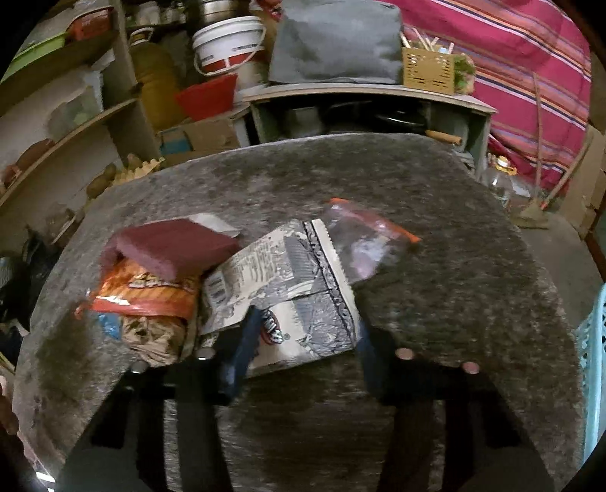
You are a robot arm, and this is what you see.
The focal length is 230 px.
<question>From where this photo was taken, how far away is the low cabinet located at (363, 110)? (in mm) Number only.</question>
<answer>706</answer>
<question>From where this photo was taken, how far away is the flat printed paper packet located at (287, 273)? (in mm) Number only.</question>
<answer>128</answer>
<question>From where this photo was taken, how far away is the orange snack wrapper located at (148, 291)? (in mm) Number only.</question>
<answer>123</answer>
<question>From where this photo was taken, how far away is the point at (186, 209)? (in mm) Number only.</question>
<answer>271</answer>
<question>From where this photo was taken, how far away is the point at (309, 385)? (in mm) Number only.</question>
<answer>117</answer>
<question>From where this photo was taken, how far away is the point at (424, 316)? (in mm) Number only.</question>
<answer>134</answer>
